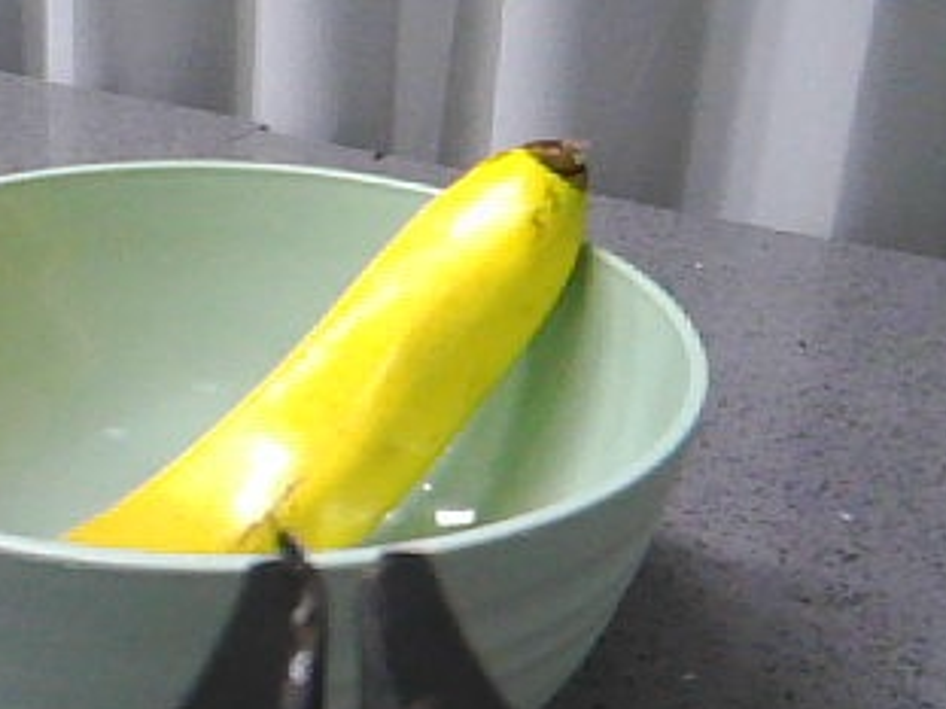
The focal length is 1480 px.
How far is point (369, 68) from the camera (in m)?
0.773
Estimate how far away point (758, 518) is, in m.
0.432
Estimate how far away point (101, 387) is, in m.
0.397
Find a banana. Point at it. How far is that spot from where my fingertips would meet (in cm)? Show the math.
Where the fingertips would meet: pixel (333, 658), depth ≈ 11.7 cm
Banana: pixel (308, 461), depth ≈ 32.6 cm
Ahead = object depth − fingertip depth = 32.6 − 11.7 = 20.9 cm
Right of the fingertips ≈ -0.4 cm
Down from the fingertips ≈ 1.3 cm
Straight-line distance = √(ahead² + right² + down²) = √(20.9² + (-0.4)² + 1.3²) = 20.9 cm
